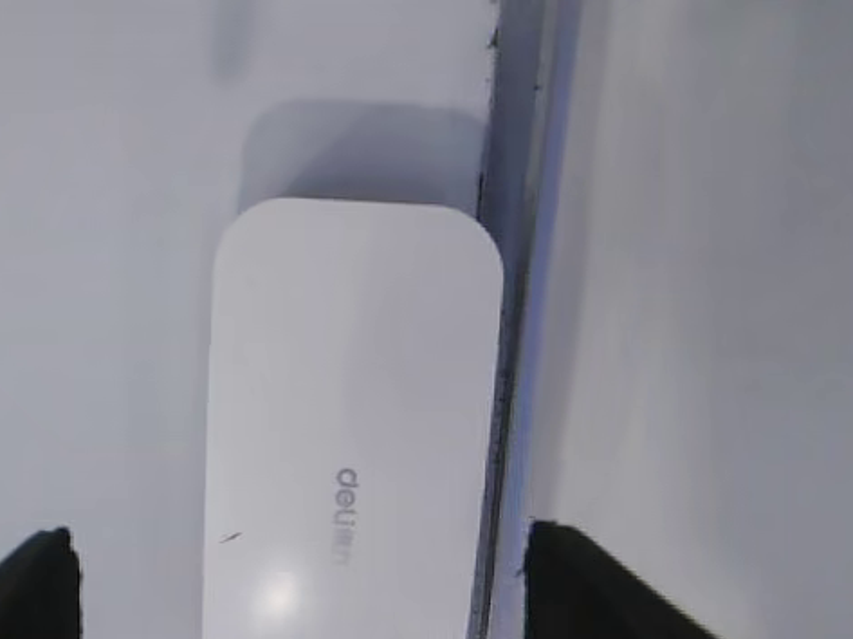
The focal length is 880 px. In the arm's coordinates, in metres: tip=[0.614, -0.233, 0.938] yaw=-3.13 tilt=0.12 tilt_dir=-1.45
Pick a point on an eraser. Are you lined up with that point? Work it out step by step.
Eraser: pixel (350, 472)
Going straight down, the gripper lands at: (298, 417)
Error right in the image ≈ 0.011 m
Error up in the image ≈ -0.012 m
Image right, in the arm's axes = (cos(yaw), sin(yaw)) = (cos(-3.13), sin(-3.13)) = (-1.000, -0.012)
Image up, in the arm's axes = (-sin(yaw), cos(yaw)) = (0.012, -1.000)
Move = error right · image right + error up · image up = 0.011 · (-1.000, -0.012) + (-0.012) · (0.012, -1.000) = (-0.011, 0.012) m
New position = tip + move = (0.614, -0.233) + (-0.011, 0.012) = (0.603, -0.221) m
Length of the move = √((-0.011)² + 0.012²) = 0.016 m
Lined up (within 0.02 m)? 0.016 < 0.02, so yes
